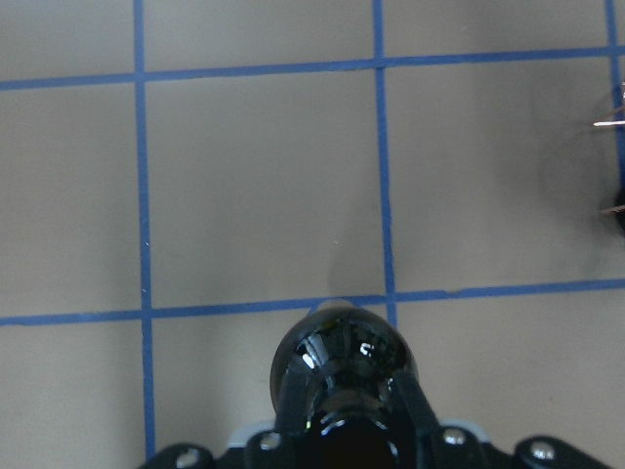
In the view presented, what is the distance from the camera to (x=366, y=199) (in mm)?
456

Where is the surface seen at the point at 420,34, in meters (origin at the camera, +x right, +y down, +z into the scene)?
(0.105, -0.203, 0.465)

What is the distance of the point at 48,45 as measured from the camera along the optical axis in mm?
464

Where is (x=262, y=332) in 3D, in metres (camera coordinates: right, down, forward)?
(-0.056, 0.101, 0.449)

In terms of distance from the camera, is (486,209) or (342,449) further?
(486,209)

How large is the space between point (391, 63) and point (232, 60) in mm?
163

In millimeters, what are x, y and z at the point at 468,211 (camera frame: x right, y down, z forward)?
(151, -20, 456)

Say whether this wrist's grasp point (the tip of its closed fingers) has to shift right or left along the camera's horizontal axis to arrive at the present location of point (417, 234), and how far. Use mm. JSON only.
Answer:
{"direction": "right", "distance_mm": 89}

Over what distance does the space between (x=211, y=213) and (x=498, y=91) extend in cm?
31.9

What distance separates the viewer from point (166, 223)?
0.455 m

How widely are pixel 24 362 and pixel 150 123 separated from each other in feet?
0.886

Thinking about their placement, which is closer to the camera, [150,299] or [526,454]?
[526,454]

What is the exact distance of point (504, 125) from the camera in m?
0.461

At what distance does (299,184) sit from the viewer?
45.7cm

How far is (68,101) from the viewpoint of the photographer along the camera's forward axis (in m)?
0.461

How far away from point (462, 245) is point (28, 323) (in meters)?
0.441

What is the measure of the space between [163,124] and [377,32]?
0.239 meters

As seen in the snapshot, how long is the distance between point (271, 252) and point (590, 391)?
346 millimetres

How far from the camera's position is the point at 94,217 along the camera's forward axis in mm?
455

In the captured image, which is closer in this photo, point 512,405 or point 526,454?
point 526,454

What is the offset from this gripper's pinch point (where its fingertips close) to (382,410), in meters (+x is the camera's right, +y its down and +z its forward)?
(0.008, -0.006, -0.024)

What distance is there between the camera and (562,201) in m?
0.457

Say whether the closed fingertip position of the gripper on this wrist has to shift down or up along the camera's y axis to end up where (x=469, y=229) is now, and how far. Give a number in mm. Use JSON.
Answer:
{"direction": "up", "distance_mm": 62}

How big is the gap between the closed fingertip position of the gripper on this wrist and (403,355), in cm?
6.0

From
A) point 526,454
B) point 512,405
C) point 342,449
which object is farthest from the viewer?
point 512,405

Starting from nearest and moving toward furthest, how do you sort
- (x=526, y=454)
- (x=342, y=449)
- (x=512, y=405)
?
1. (x=526, y=454)
2. (x=342, y=449)
3. (x=512, y=405)

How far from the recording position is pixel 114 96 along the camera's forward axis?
0.462m
